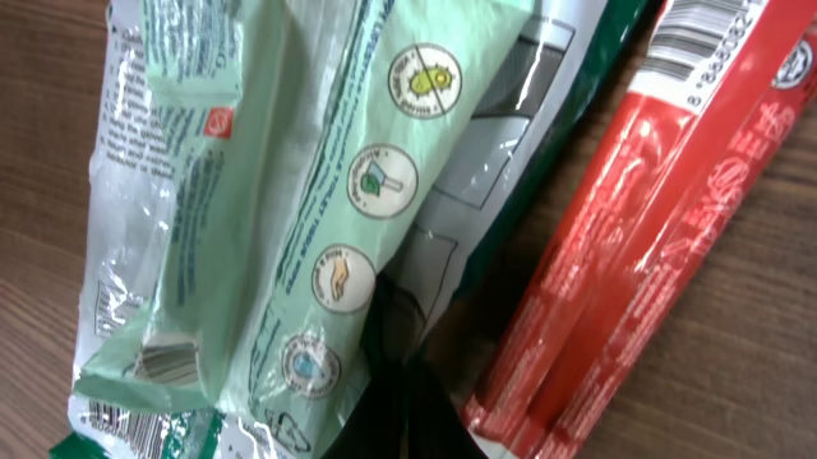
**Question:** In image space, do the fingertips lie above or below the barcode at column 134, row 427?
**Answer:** In the image, the fingertips are above the barcode at column 134, row 427.

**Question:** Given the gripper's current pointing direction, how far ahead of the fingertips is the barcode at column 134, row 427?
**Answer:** 1.4 inches ahead.

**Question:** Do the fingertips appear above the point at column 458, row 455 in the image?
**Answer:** Yes.

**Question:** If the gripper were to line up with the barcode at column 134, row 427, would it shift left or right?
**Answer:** I'm going with left.

